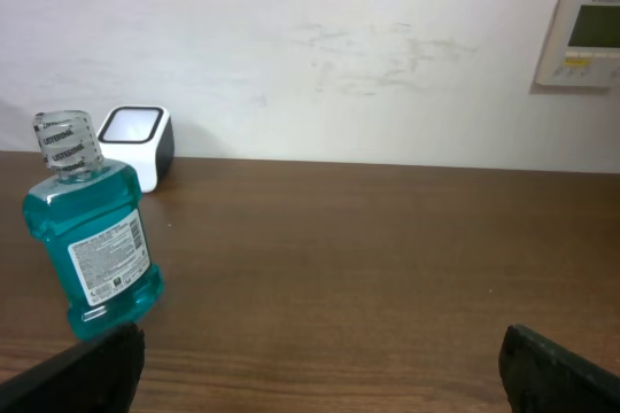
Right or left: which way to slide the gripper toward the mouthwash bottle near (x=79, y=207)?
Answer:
left
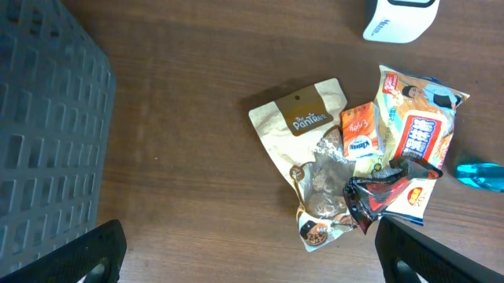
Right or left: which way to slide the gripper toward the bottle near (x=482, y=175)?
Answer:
right
